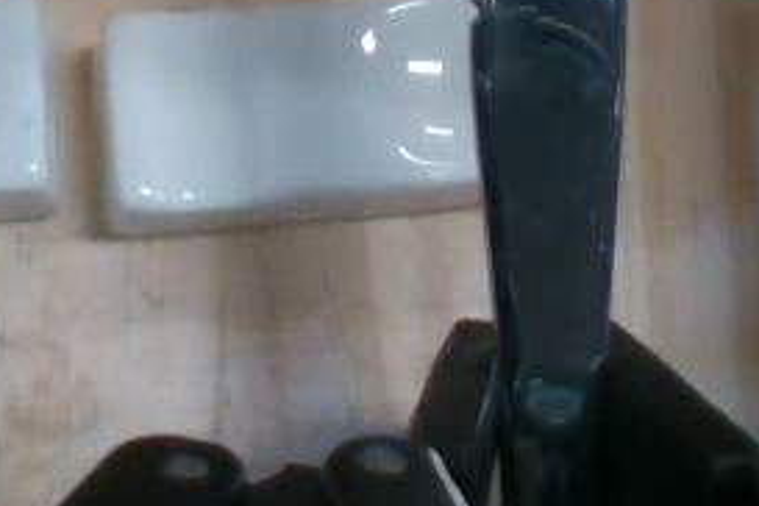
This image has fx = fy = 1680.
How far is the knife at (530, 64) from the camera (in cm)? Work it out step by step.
Real size ≈ 1.5 cm
Edge pixels: (472, 63), (620, 66)
Apparent size = √((620 - 472)² + (66 - 63)²) = 148 px
Distance from the camera = focal length · real size / apparent size = 1680 · 1.5 / 148 = 17.0 cm
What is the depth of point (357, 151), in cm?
25.0
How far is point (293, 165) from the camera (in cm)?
24.9
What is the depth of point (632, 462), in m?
0.160
